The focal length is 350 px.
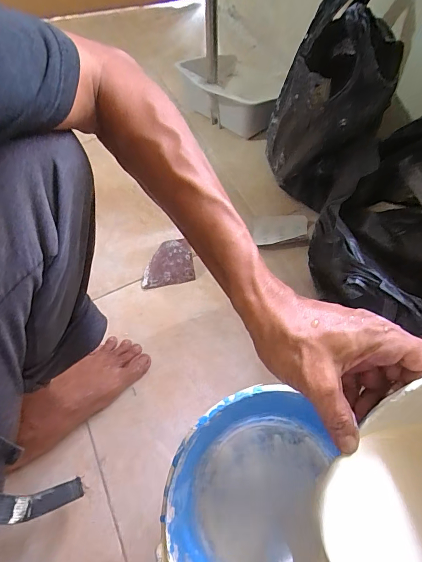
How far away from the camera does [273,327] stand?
9.37 inches

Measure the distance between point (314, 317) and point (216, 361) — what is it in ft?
1.101

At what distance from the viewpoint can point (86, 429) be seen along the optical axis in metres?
0.525

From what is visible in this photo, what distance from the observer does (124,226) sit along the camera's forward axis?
2.264ft

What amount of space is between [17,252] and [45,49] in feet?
0.465

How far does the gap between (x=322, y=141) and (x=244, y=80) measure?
52.9 cm

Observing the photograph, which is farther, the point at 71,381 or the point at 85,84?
the point at 71,381

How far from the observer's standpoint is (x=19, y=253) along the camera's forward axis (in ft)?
0.895

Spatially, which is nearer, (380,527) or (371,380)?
(380,527)

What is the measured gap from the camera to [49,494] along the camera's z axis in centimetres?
41.4

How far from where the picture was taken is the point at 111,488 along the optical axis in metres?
0.486

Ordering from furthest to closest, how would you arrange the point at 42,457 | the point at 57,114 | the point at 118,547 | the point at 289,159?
1. the point at 289,159
2. the point at 42,457
3. the point at 118,547
4. the point at 57,114

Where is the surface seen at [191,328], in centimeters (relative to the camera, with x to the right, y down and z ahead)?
(-3.2, 8.0, 58.7)

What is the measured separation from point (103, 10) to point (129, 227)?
33.60 inches

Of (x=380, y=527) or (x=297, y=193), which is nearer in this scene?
(x=380, y=527)

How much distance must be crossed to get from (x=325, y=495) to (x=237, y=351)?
315 millimetres

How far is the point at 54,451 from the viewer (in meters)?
0.514

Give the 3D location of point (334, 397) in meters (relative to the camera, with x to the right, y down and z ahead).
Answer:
(0.081, 0.076, 0.226)

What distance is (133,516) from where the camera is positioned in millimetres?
471

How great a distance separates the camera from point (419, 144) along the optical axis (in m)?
0.453

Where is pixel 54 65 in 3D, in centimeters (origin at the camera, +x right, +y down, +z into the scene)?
(-10.6, -14.6, 24.2)

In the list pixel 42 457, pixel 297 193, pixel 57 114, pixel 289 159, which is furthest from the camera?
pixel 297 193

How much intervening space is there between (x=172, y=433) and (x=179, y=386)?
6.6 cm
